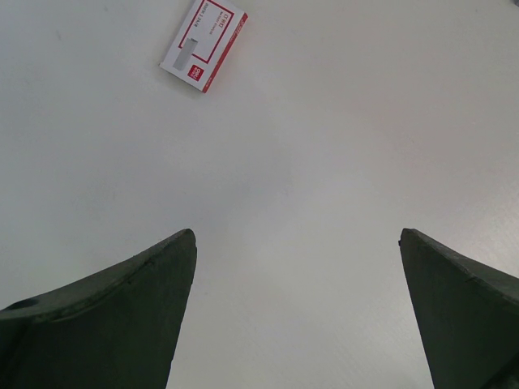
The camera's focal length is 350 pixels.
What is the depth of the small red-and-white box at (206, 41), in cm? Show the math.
True span ≈ 4.2 cm
Edges: (180, 27), (227, 53)
Span in the image = sqrt((227 - 180)^2 + (53 - 27)^2) = 54 px
Depth = focal length * true span / span in the image = 350 * 4.2 / 54 = 27.2 cm
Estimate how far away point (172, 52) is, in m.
0.270
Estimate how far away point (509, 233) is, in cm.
26.3
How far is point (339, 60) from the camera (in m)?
0.269
